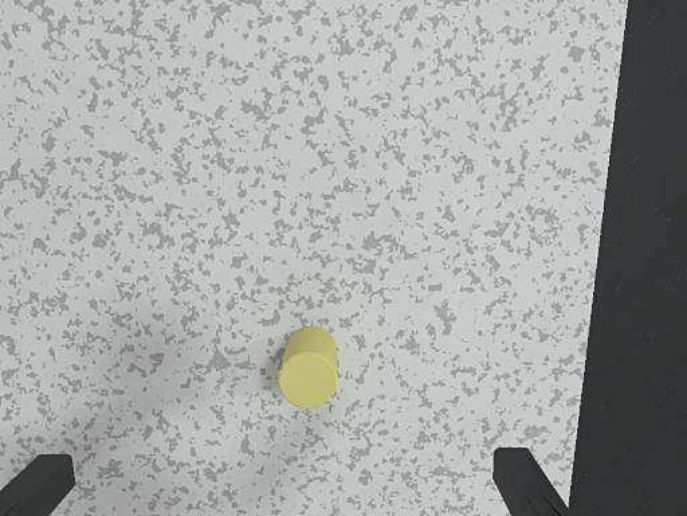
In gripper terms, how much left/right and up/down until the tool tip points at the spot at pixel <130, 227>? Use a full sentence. In the plane perpendicular to the gripper's axis, the tool must move to align with the spot at pixel <130, 227> by 9.4 centimeters left and 4.4 centimeters up.
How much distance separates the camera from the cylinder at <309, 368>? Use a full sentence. Measured from the camera, the cylinder at <309, 368> is 20.4 centimeters away.
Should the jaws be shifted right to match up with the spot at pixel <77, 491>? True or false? false
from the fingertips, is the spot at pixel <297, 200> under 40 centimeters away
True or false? true
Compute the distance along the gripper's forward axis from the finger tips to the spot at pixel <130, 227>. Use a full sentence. Looking down the gripper's axis, the fingertips are behind the spot at pixel <130, 227> by 13.1 centimeters.
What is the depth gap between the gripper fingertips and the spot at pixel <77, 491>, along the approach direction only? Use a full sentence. Counting only the direction the gripper points, the spot at pixel <77, 491> is ahead of the jaw tips by 12.6 centimeters.
